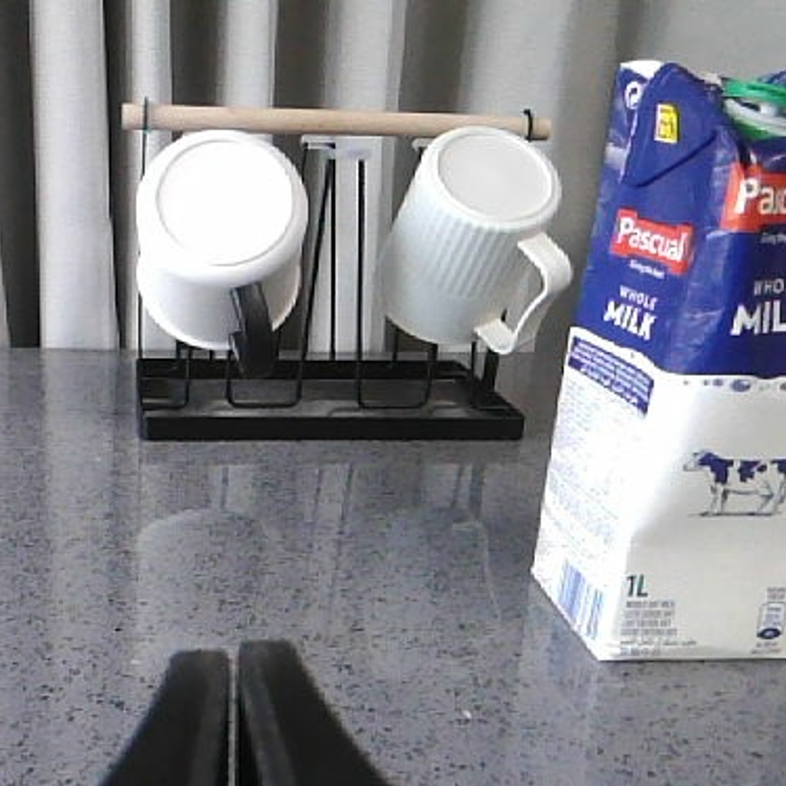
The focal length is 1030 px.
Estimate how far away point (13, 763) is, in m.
0.30
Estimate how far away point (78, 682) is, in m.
0.34
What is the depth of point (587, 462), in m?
0.38
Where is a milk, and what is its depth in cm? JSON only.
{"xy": [703, 378], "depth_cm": 32.8}
